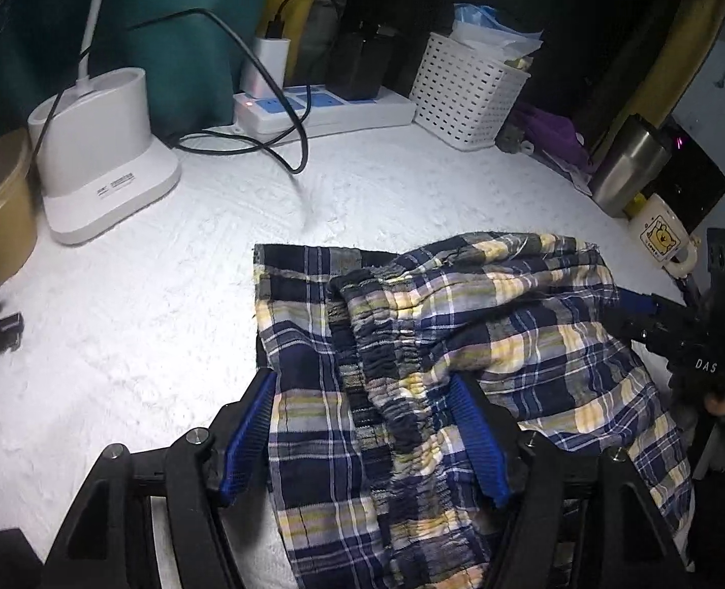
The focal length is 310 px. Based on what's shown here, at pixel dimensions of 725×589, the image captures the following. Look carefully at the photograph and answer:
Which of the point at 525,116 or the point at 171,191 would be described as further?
the point at 525,116

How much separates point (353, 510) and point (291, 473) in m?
0.027

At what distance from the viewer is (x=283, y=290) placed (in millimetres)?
136

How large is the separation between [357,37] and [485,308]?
0.260 metres

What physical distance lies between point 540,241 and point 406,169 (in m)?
0.143

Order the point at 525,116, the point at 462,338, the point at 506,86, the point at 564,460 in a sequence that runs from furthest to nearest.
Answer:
the point at 525,116
the point at 506,86
the point at 462,338
the point at 564,460

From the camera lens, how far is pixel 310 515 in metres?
0.087

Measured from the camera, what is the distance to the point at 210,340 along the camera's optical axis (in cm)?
12.7

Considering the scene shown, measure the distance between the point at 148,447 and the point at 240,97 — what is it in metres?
0.267

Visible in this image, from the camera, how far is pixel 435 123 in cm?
31.5

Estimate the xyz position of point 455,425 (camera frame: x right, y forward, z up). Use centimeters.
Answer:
(3.4, 10.5, -4.9)

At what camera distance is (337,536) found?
8.5 centimetres

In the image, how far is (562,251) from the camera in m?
0.161

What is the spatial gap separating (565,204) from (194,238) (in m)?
0.399

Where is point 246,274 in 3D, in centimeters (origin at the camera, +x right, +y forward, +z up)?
(-6.0, 15.3, 1.0)

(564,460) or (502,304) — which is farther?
(502,304)

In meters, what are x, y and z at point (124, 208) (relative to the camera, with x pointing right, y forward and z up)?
(-0.146, 0.145, 0.053)

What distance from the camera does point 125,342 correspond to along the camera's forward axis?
0.112 m

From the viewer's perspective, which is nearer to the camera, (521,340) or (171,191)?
(521,340)

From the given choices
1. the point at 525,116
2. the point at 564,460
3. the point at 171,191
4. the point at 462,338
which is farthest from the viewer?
the point at 525,116

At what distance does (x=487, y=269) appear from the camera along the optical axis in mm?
128

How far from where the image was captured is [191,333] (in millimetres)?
126

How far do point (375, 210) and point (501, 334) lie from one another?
123 mm
